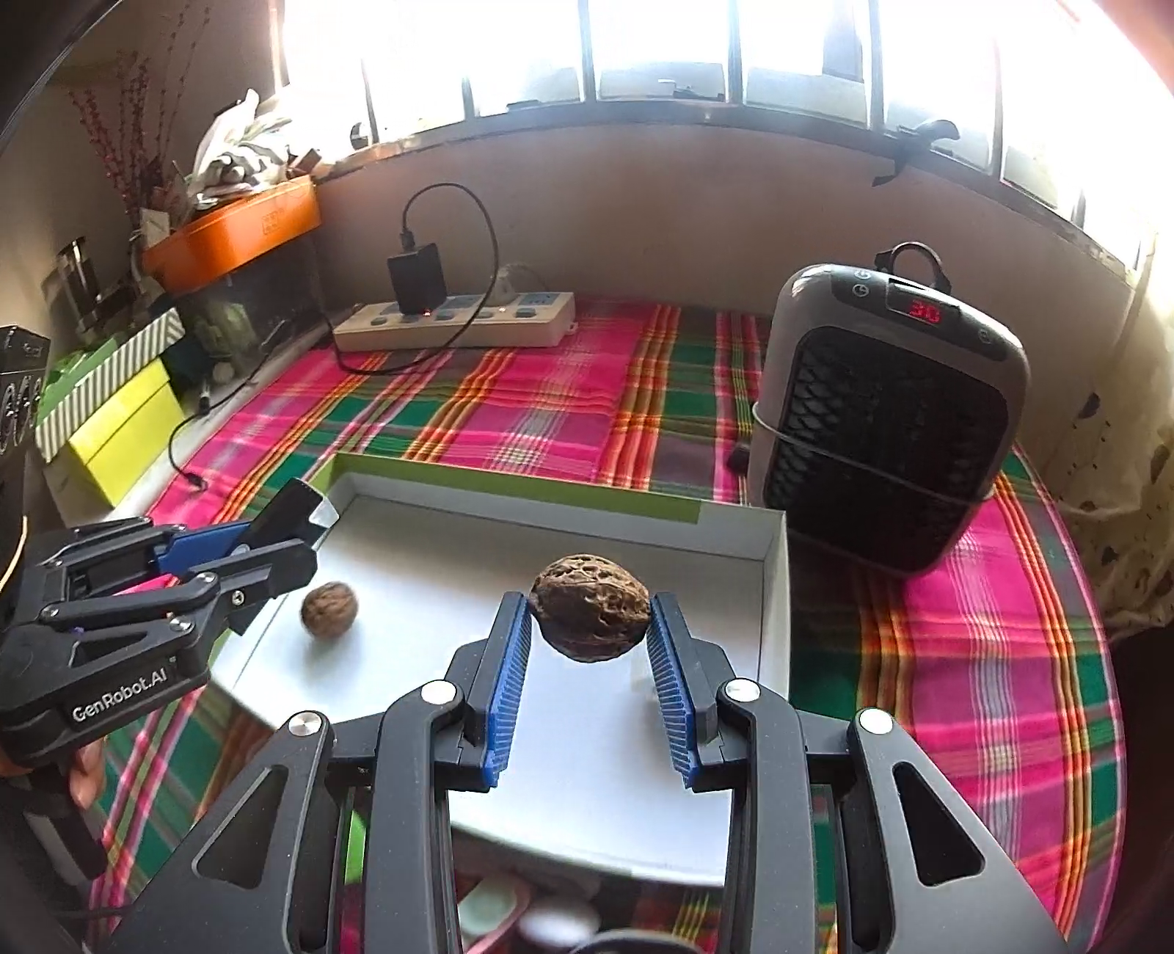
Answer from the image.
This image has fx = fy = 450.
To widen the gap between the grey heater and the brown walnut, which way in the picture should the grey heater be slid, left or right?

right

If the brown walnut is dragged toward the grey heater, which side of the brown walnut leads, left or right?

right

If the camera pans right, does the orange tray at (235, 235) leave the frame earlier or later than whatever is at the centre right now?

earlier

